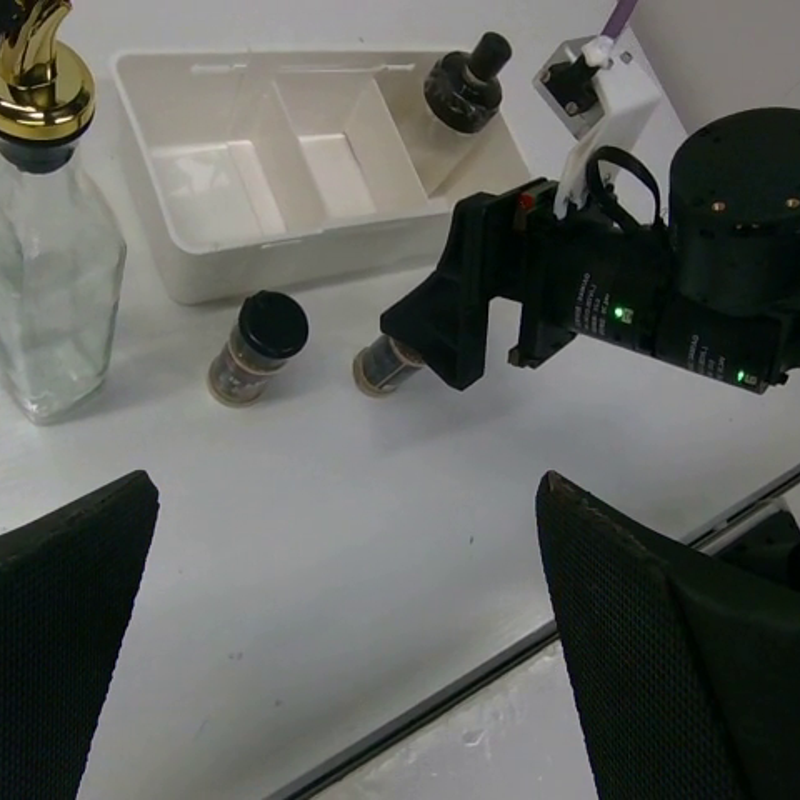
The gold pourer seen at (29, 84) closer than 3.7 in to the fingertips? no
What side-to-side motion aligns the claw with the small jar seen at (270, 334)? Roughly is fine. left 2 in
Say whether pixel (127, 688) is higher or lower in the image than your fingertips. lower
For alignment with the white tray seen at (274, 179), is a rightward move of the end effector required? no
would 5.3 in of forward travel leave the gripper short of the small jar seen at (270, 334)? yes
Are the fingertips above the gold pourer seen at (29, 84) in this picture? no
